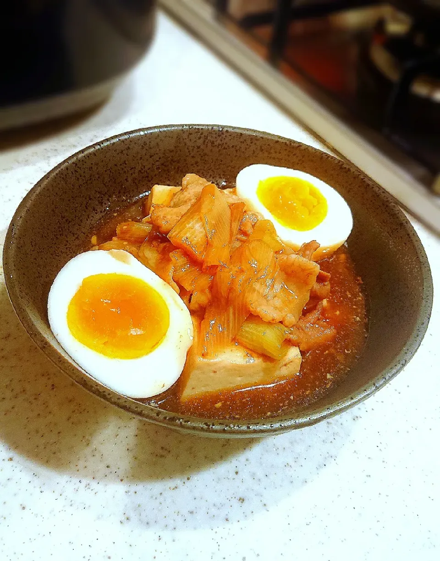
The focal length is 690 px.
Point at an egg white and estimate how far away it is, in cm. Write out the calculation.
Pixel: (122, 369)
Edge pixels: (66, 264), (172, 384)
Size in pixels = √((172 - 66)² + (384 - 264)²) = 160 px
Physical size ≈ 5.3 cm
Depth = focal length × physical size / size in pixels = 690 × 5.3 / 160 = 22.9 cm
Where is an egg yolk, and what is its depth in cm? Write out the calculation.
Pixel: (118, 315)
Edge pixels: (69, 304), (167, 327)
Size in pixels = √((167 - 69)² + (327 - 304)²) = 101 px
Physical size ≈ 3.3 cm
Depth = focal length × physical size / size in pixels = 690 × 3.3 / 101 = 22.5 cm
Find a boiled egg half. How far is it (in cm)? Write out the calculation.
Pixel: (120, 322)
Edge pixels: (65, 265), (176, 380)
Size in pixels = √((176 - 65)² + (380 - 265)²) = 160 px
Physical size ≈ 5.3 cm
Depth = focal length × physical size / size in pixels = 690 × 5.3 / 160 = 22.9 cm
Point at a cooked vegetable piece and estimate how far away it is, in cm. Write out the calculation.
Pixel: (233, 295)
Edge pixels: (204, 354), (260, 240)
Size in pixels = √((260 - 204)² + (354 - 240)²) = 127 px
Physical size ≈ 4.3 cm
Depth = focal length × physical size / size in pixels = 690 × 4.3 / 127 = 23.4 cm
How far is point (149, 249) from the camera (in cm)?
25.2
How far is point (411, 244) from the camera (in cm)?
24.9
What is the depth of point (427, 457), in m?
0.241
